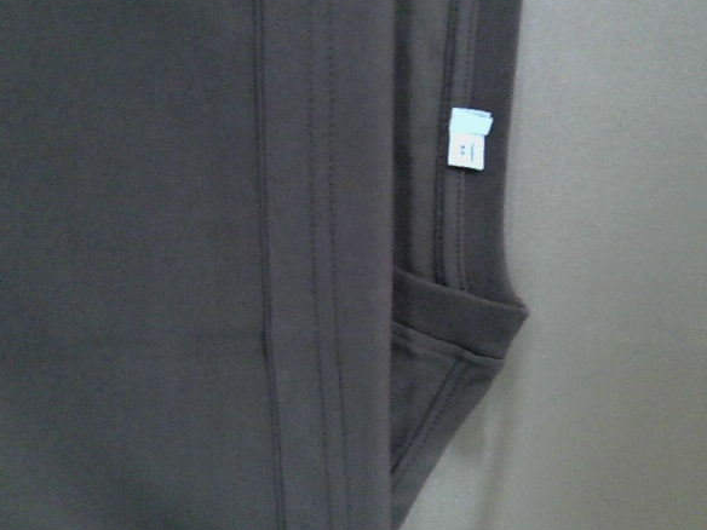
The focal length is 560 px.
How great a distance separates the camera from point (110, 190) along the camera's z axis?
0.570 ft

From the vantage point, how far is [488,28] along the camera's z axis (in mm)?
180

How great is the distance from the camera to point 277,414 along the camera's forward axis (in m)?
0.18

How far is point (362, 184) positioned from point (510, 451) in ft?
0.34

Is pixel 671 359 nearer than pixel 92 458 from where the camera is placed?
No

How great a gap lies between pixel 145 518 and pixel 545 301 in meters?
0.15

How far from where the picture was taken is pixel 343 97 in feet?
0.56

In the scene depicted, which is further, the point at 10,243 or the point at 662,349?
the point at 662,349

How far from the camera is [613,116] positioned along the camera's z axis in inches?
7.48

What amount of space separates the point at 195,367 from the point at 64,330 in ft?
0.13

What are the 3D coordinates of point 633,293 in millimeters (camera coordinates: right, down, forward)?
(97, 10, 193)

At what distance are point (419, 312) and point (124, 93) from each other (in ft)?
0.38

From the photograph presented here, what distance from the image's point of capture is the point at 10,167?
0.559 feet

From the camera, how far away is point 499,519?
0.19m

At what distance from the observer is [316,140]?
0.17 m

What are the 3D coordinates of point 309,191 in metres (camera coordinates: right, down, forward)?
(-0.014, -0.023, 0.175)

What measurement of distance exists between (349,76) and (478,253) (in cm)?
7.0

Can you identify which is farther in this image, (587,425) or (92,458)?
(587,425)

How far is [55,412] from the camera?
0.560ft

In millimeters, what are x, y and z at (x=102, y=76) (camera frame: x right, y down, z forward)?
(-77, -57, 172)

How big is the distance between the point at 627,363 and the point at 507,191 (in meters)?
0.07
